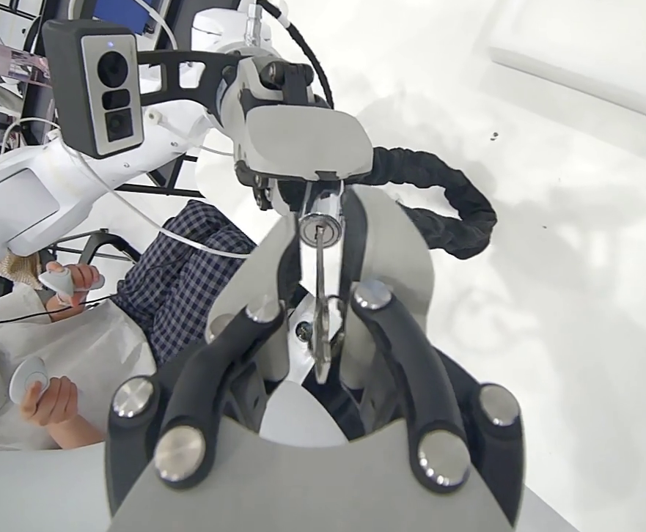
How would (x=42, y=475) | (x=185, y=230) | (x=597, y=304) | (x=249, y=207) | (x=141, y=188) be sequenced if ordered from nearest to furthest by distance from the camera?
(x=42, y=475) < (x=597, y=304) < (x=249, y=207) < (x=185, y=230) < (x=141, y=188)

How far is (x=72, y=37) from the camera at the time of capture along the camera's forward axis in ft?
0.477

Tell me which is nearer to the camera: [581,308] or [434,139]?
[581,308]

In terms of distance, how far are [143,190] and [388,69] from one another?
86.7cm

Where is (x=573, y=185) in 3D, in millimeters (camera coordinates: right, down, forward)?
(240, -76, 316)

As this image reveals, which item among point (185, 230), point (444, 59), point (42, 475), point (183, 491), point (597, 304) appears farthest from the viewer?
point (185, 230)

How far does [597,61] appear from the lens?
26.2cm

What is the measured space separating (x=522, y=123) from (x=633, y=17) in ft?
0.405

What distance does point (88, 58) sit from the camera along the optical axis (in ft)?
0.507

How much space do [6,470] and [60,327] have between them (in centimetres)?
60.1

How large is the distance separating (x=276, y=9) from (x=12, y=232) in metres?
0.363

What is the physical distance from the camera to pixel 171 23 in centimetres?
103.2

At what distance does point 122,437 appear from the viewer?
0.068 metres

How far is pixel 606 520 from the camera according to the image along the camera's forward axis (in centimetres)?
33.2

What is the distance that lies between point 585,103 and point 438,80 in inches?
6.09

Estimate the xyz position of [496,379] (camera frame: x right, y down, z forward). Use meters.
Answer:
(0.183, 0.120, 0.382)

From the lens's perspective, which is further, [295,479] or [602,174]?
[602,174]

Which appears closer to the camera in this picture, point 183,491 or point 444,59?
point 183,491

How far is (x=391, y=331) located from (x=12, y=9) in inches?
158.39

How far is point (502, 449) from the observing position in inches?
2.61

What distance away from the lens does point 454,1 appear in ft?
1.153

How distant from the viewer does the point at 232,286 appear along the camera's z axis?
0.101m

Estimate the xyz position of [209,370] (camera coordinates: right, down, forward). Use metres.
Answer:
(-0.023, 0.021, 0.075)
